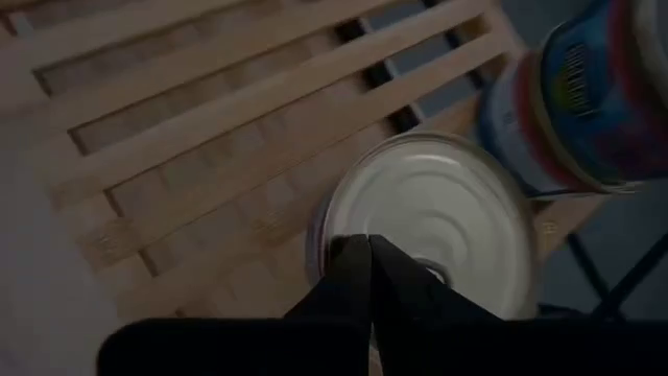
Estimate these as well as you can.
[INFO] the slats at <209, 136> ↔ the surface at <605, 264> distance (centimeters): 165
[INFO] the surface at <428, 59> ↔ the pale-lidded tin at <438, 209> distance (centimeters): 11
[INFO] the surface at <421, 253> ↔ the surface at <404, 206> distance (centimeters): 2
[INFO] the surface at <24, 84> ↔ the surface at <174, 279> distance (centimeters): 9
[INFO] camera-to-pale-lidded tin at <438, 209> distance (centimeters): 12
